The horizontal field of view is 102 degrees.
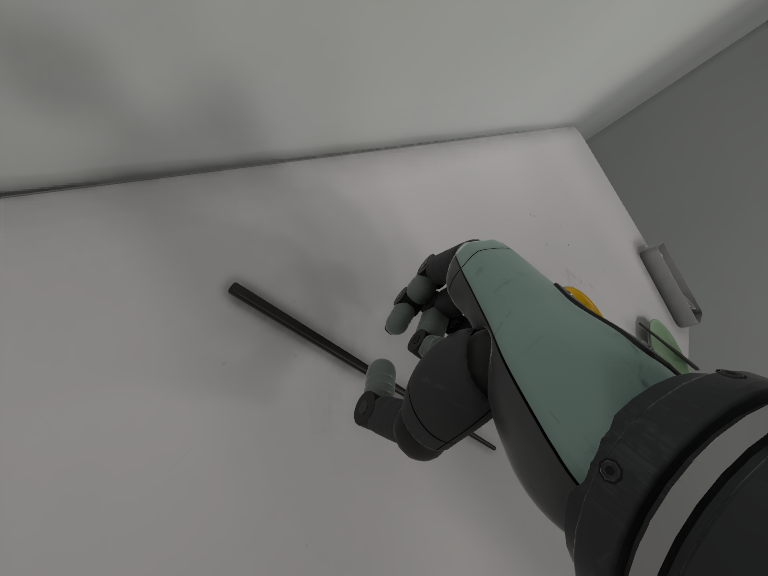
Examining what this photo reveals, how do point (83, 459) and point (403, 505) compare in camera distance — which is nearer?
point (83, 459)

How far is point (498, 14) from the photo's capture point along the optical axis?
230mm

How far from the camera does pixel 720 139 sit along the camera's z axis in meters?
1.20

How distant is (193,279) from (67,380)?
68 millimetres

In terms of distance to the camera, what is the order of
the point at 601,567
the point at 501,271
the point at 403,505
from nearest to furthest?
1. the point at 601,567
2. the point at 501,271
3. the point at 403,505

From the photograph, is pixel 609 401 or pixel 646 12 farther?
pixel 646 12

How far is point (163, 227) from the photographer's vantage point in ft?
0.58

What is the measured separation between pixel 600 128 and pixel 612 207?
2.715 feet

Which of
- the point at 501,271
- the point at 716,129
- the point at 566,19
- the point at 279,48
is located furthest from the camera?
the point at 716,129

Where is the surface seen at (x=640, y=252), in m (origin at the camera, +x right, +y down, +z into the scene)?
(0.624, -0.086, 0.751)

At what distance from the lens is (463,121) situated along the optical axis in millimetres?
391

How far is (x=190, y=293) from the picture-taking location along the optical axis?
0.568ft

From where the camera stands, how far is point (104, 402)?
0.455 feet

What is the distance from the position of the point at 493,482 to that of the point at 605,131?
1.72m

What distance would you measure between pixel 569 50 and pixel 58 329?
1.717ft

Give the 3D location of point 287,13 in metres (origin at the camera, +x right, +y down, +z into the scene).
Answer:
(-0.045, -0.128, 0.145)

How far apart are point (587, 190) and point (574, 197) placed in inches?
4.20

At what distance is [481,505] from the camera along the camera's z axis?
0.24 meters

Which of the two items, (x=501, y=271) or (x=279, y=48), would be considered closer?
(x=501, y=271)

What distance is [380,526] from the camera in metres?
0.19

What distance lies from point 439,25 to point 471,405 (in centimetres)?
24.0

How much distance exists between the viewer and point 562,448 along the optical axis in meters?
0.06

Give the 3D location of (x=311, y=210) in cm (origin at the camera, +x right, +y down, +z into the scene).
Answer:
(-5.6, -6.0, 24.0)
